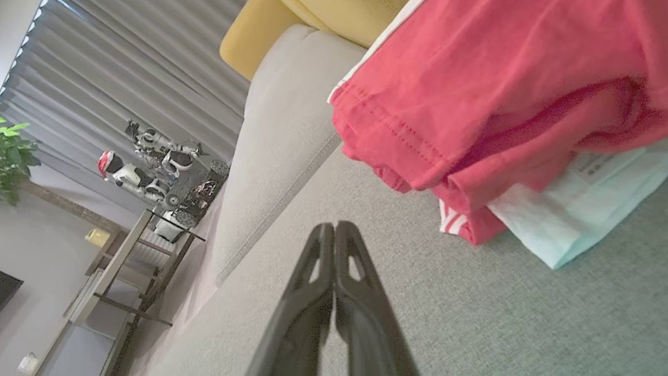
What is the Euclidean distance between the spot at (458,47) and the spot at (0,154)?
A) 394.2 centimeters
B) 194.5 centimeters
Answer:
A
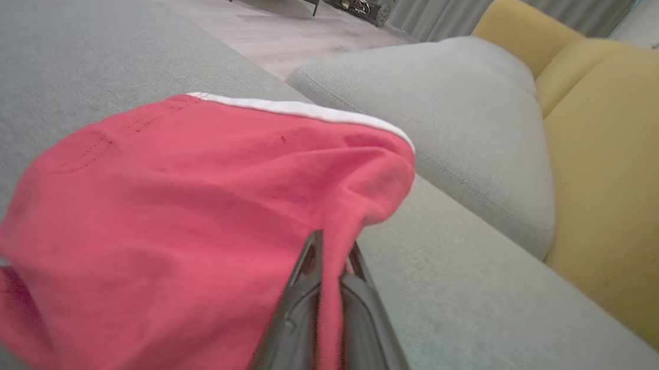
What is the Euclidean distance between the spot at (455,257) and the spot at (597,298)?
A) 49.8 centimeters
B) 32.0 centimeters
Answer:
B
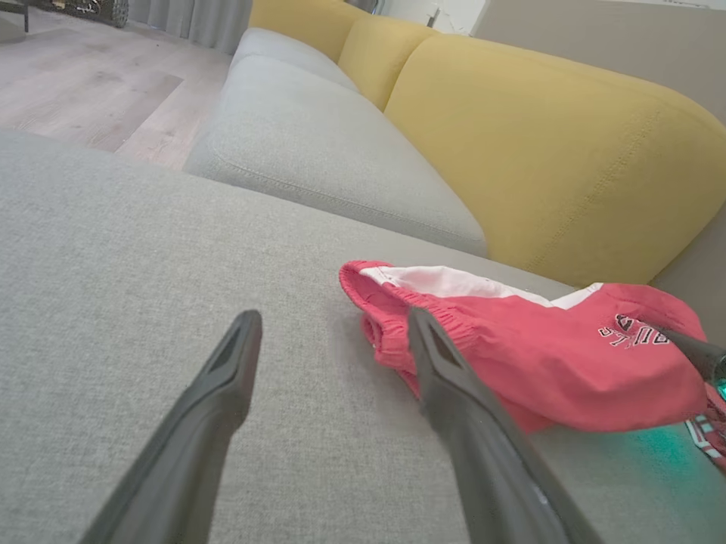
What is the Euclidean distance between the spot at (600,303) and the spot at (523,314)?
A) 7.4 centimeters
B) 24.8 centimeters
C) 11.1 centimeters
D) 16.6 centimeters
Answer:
C
